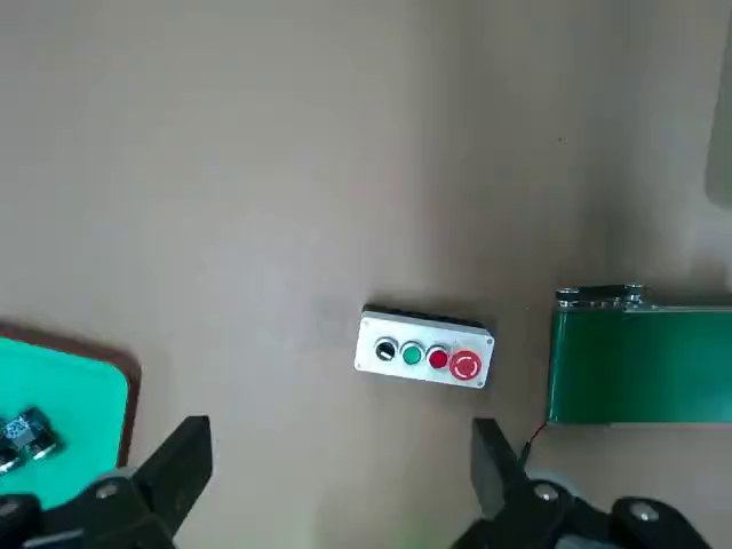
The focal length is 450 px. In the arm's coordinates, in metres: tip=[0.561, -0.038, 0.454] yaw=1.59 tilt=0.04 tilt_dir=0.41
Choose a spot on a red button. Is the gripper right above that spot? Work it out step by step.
Red button: pixel (466, 365)
Going straight down, the gripper lands at: (361, 261)
Offset right in the picture: about 0.128 m
Offset up in the picture: about -0.118 m
Picture right, in the arm's axes = (cos(yaw), sin(yaw)) = (cos(1.59), sin(1.59)) = (-0.019, 1.000)
Picture up, in the arm's axes = (-sin(yaw), cos(yaw)) = (-1.000, -0.019)
Move = offset right * picture right + offset up * picture up = 0.128 * (-0.019, 1.000) + (-0.118) * (-1.000, -0.019) = (0.116, 0.130) m
Target = tip + move = (0.561, -0.038) + (0.116, 0.130) = (0.677, 0.092) m
Distance to move = sqrt(0.116^2 + 0.130^2) = 0.174 m
Lined up (within 0.02 m)? 0.174 >= 0.02, so no
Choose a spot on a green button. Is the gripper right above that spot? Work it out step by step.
Green button: pixel (413, 355)
Going straight down, the gripper lands at: (361, 261)
Offset right in the picture: about 0.064 m
Offset up in the picture: about -0.108 m
Picture right, in the arm's axes = (cos(yaw), sin(yaw)) = (cos(1.59), sin(1.59)) = (-0.019, 1.000)
Picture up, in the arm's axes = (-sin(yaw), cos(yaw)) = (-1.000, -0.019)
Move = offset right * picture right + offset up * picture up = 0.064 * (-0.019, 1.000) + (-0.108) * (-1.000, -0.019) = (0.107, 0.066) m
Target = tip + move = (0.561, -0.038) + (0.107, 0.066) = (0.668, 0.028) m
Distance to move = sqrt(0.107^2 + 0.066^2) = 0.126 m
Lined up (within 0.02 m)? 0.126 >= 0.02, so no
